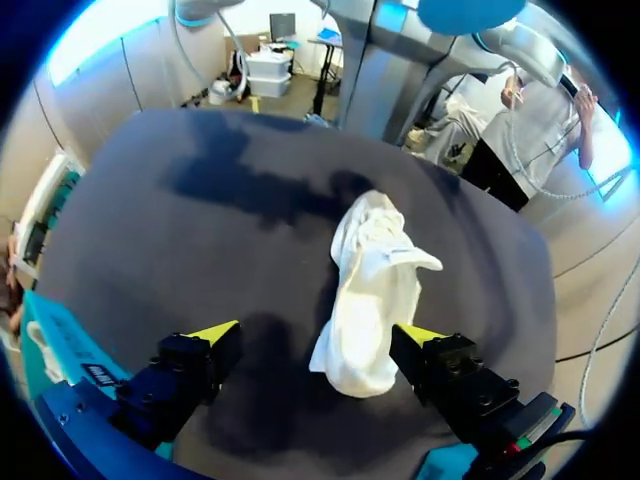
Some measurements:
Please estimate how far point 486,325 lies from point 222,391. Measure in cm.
Estimated: 47.4 cm.
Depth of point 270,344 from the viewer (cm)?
Its depth is about 25.6 cm.
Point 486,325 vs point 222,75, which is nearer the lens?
Point 486,325.
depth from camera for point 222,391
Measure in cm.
Depth: 21.6 cm.
